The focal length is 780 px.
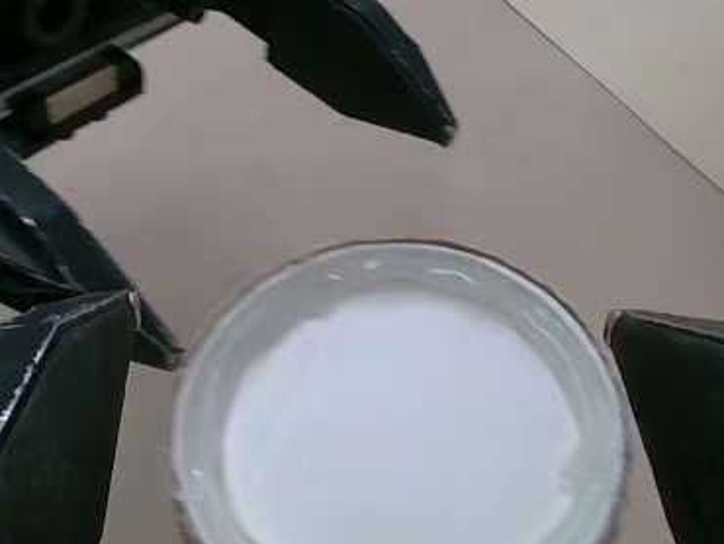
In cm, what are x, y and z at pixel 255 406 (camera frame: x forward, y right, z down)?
(9.3, -1.3, 1.6)

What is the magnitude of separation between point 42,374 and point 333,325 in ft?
0.124

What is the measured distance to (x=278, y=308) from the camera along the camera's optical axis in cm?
10.6

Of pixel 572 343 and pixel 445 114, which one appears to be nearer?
pixel 572 343

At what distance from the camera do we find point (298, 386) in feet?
0.306

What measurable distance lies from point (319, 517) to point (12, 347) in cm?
3.7

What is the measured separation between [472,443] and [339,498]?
0.053 feet

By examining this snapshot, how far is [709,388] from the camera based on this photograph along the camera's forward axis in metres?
0.084

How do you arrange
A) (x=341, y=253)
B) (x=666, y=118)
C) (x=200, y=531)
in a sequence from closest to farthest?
(x=200, y=531)
(x=341, y=253)
(x=666, y=118)

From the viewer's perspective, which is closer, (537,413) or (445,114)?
(537,413)

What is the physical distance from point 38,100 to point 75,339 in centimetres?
11.1

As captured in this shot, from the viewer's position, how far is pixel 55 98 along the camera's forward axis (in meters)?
0.178

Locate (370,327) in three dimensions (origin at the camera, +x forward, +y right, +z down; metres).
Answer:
(0.098, 0.001, 0.007)

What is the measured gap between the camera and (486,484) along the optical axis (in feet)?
0.276

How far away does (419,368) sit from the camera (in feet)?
0.310

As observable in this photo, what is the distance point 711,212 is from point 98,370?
1.010 ft

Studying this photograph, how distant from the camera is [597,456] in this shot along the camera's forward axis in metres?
0.081

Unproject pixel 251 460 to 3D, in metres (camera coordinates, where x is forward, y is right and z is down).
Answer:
(0.089, -0.013, 0.022)

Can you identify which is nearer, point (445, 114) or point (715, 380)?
point (715, 380)

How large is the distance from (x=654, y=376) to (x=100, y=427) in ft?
0.219

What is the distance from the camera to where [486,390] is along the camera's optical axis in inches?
3.57

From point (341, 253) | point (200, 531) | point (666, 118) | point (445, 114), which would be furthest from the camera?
point (666, 118)

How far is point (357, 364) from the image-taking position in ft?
0.314
